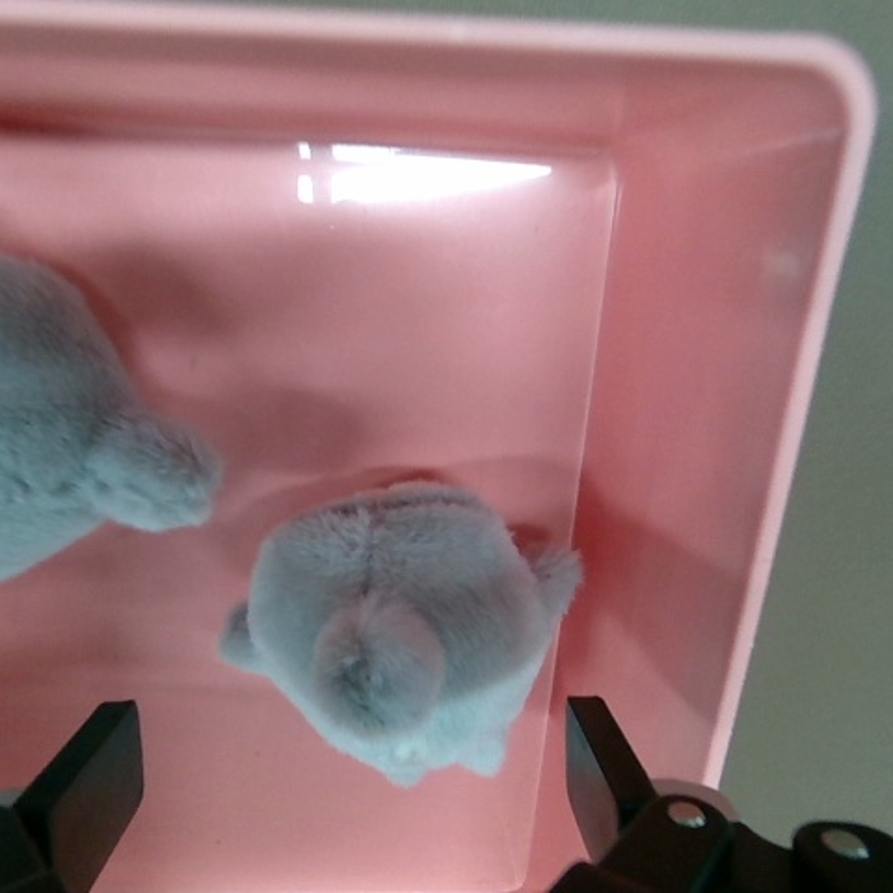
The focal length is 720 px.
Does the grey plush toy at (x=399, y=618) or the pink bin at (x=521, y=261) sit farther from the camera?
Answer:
The pink bin.
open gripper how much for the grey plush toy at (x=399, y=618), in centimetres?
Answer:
8.6 cm.
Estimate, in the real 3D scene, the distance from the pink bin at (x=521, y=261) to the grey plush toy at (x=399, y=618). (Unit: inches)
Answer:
4.5 in.
